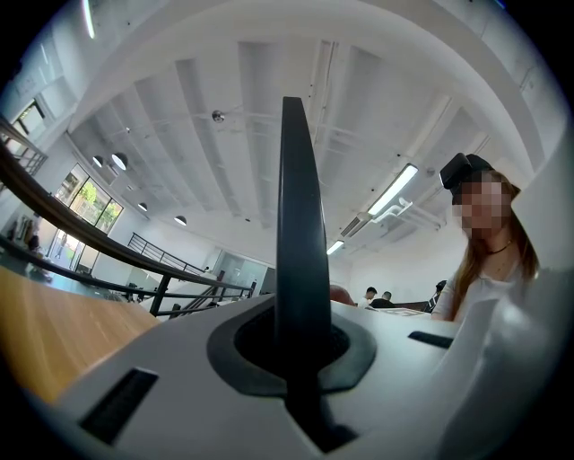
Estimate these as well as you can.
[INFO] the spot at [208, 137] range from camera (feet): 9.6
[INFO] distance between the spot at [317, 147] and the spot at [275, 186] (feet): 6.0
[INFO] the spot at [186, 210] vs the spot at [320, 153] farther: spot at [186, 210]
